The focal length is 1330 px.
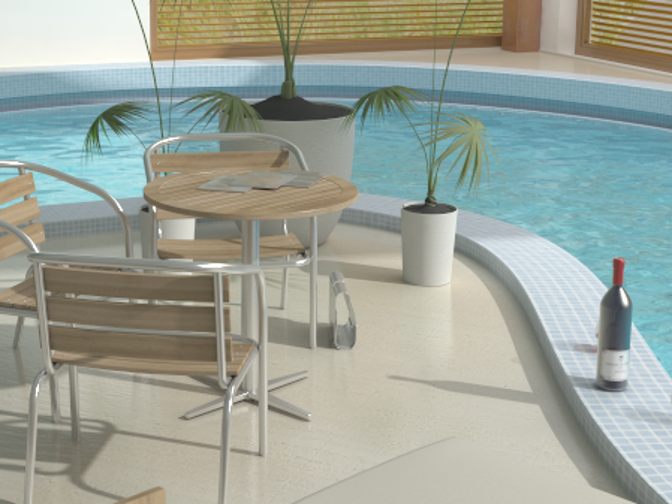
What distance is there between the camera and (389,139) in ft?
34.7

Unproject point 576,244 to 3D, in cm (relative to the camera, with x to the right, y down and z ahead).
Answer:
(135, -5, 756)

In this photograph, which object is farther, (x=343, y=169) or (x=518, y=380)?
(x=343, y=169)

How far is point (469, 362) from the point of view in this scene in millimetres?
4890

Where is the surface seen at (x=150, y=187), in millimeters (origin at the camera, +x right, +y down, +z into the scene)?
(-605, -210, 4297)

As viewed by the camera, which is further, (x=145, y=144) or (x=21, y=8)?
(x=21, y=8)

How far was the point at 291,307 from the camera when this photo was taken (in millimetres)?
5469

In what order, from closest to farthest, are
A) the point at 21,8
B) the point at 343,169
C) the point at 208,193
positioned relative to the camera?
the point at 208,193, the point at 343,169, the point at 21,8

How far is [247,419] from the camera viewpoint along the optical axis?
170 inches

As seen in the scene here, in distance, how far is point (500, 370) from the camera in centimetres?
483

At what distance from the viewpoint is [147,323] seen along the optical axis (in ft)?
11.7

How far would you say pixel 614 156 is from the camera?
10.1 meters

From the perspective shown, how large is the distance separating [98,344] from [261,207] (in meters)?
0.73

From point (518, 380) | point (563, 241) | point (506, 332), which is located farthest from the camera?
point (563, 241)

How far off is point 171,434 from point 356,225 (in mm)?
2802

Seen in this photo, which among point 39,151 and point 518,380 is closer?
point 518,380

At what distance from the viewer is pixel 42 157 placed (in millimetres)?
9629

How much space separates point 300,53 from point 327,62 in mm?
1176

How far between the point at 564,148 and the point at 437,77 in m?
2.32

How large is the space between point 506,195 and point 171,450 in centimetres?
503

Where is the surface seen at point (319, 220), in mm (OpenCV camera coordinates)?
(-79, -150, 6256)

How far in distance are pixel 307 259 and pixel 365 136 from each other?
591cm

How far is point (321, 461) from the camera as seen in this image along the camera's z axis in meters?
4.03
